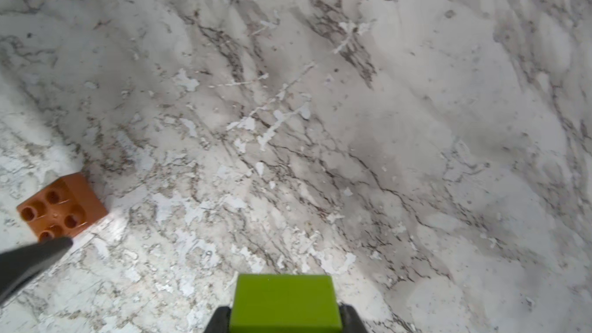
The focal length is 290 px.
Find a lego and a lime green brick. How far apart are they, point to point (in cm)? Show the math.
Lego: at (66, 206), depth ≈ 16.9 cm
Lime green brick: at (285, 323), depth ≈ 8.0 cm
Offset across the image ≈ 12.5 cm
Depth offset = 16.9 − 8.0 = 8.9 cm
Straight-line distance = √(offset across the image² + depth offset²) = √(12.5² + 8.9²) = 15.3 cm
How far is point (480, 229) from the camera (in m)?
0.228
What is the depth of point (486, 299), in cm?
23.4
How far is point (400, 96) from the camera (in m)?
0.210
